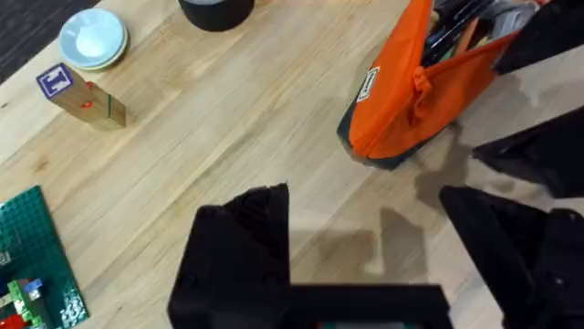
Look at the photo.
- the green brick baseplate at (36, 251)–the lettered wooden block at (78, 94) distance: 18 cm
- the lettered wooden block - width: 4 cm
